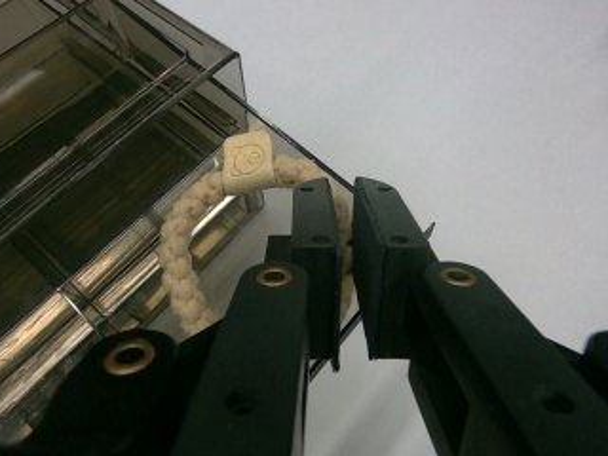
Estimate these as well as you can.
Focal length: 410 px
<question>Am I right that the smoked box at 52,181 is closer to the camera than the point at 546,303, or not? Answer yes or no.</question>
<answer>Yes</answer>
